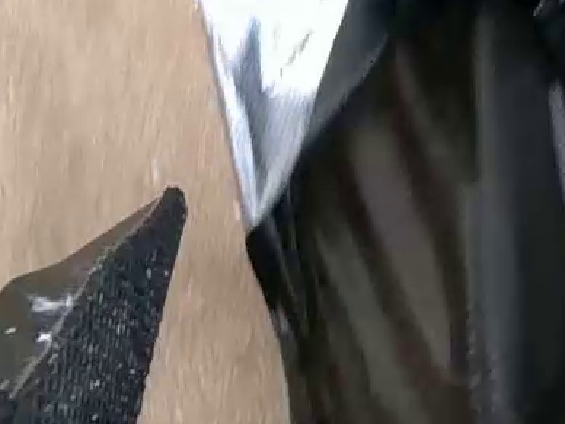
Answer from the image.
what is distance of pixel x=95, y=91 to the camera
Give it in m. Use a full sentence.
The z-distance from the camera to pixel x=95, y=91 is 0.412m.
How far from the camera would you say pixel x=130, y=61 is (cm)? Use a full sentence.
In this image, the depth of pixel x=130, y=61 is roughly 41.8cm.
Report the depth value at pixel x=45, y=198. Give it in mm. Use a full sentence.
The distance from the camera to pixel x=45, y=198 is 394mm.
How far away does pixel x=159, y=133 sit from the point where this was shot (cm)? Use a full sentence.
The estimated depth of pixel x=159, y=133 from the camera is 41.1cm.
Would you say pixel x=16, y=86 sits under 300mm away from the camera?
No.
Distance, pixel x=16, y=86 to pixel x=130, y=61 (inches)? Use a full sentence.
The vector from pixel x=16, y=86 to pixel x=130, y=61 has a length of 2.3in.
